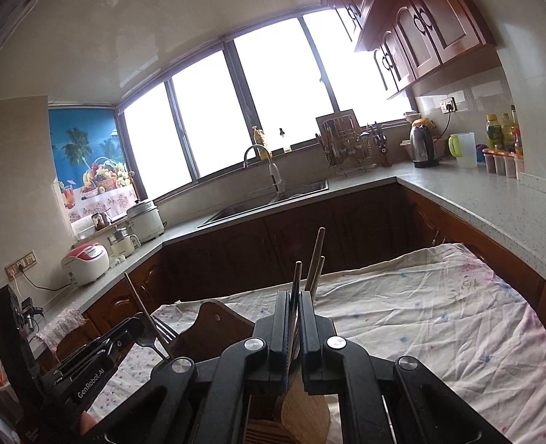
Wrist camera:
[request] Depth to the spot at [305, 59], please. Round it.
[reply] approximately 1.58 m
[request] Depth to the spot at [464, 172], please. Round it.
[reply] approximately 0.72 m
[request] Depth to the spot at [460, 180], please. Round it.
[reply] approximately 0.66 m
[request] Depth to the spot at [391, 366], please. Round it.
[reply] approximately 0.06 m
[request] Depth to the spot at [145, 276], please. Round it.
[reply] approximately 1.20 m
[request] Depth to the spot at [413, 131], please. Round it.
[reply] approximately 1.02 m
